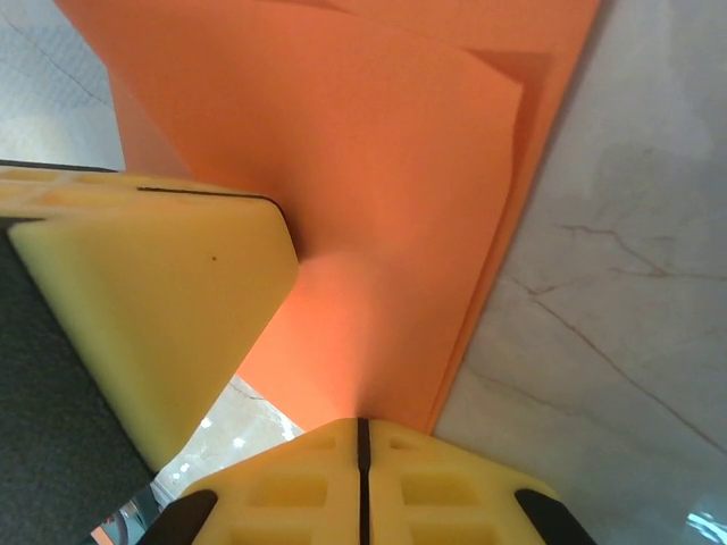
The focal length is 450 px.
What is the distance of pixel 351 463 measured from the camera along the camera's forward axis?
0.231 feet

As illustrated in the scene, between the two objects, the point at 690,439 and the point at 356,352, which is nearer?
the point at 690,439

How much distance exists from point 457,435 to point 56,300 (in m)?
0.064

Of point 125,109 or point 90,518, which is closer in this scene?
point 90,518

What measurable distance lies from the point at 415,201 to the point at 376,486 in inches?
1.62

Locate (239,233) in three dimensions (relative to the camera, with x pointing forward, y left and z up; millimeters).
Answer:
(65, 17, 6)

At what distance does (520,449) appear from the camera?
70 mm

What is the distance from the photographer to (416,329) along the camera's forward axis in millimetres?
72

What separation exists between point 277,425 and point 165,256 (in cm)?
8.1

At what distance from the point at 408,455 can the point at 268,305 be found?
0.034 m

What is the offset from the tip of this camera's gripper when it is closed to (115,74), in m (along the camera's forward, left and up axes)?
(0.002, 0.054, 0.078)

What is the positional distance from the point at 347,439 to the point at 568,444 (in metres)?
0.036

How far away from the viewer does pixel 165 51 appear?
0.265 feet

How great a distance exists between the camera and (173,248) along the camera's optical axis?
0.179ft

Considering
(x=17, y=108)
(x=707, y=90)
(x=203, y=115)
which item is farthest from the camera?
(x=17, y=108)

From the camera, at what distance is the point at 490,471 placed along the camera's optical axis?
0.222 ft

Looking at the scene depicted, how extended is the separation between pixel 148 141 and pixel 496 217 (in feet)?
0.267

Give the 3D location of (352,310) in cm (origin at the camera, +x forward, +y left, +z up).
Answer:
(8.0, 0.1, -0.7)

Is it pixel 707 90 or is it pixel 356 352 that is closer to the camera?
pixel 707 90

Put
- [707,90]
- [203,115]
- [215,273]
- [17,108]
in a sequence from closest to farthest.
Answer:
[707,90] → [215,273] → [203,115] → [17,108]

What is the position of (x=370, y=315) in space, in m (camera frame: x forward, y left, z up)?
(0.077, -0.002, -0.007)

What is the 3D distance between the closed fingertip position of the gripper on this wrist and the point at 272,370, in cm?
3.0

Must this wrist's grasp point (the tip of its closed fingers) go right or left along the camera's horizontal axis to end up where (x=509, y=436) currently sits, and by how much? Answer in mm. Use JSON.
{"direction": "right", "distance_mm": 23}

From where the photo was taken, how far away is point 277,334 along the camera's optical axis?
10.0 cm

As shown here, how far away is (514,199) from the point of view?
0.176ft

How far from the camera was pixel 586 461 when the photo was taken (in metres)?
0.063

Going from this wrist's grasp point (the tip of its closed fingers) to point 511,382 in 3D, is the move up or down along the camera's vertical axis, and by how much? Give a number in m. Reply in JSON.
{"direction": "up", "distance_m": 0.019}
